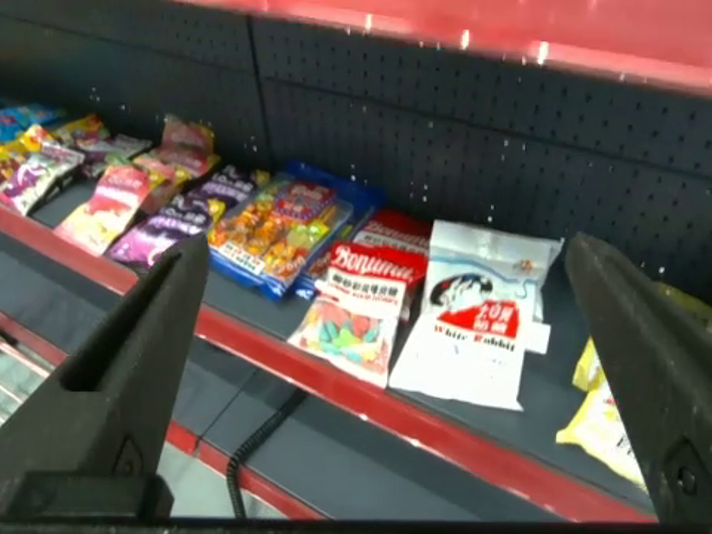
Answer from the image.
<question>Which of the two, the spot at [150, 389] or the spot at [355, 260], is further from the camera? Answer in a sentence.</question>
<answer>From the camera's viewpoint, the farther of the spot at [150, 389] and the spot at [355, 260] is the spot at [355, 260].</answer>
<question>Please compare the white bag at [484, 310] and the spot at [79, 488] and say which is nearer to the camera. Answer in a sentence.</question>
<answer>Measured from the camera, the closer of the white bag at [484, 310] and the spot at [79, 488] is the spot at [79, 488].</answer>
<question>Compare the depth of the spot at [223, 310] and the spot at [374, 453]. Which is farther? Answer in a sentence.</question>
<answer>From the camera's viewpoint, the farther of the spot at [223, 310] and the spot at [374, 453] is the spot at [374, 453].</answer>
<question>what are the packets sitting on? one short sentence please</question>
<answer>they're on a dark grey shelf with a red front edge.</answer>
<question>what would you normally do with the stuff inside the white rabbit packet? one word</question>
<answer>eat</answer>
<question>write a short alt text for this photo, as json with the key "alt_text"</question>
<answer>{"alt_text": "a gripper reaching toward colourful packets lined up on a dark shelf with red edges"}</answer>
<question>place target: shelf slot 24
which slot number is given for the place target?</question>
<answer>slot 24</answer>
